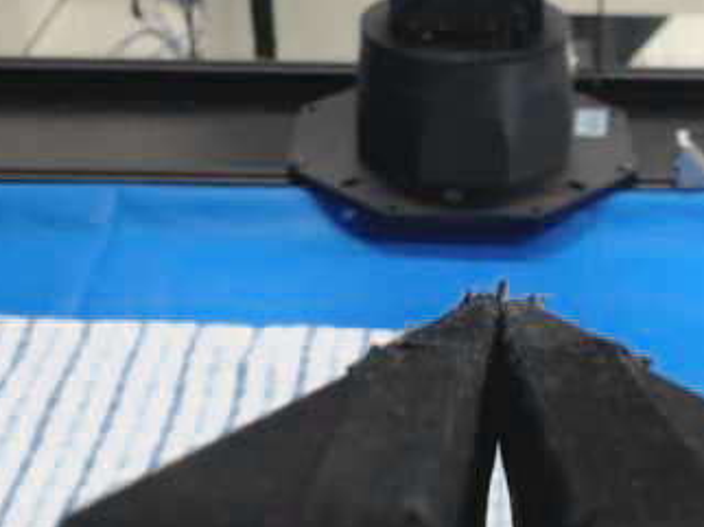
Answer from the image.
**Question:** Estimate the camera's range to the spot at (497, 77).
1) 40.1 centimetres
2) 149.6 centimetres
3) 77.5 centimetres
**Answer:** 3)

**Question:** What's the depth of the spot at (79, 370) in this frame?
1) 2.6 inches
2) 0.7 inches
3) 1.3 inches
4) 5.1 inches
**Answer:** 4)

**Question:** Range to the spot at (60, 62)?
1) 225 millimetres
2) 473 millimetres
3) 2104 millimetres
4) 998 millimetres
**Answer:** 4)

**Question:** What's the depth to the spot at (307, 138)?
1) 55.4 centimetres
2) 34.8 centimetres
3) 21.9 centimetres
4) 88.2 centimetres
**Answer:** 4)

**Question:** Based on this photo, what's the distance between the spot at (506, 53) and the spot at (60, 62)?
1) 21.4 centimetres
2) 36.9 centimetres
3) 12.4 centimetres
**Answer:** 2)

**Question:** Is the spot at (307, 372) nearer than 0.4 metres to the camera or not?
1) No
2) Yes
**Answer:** 1)

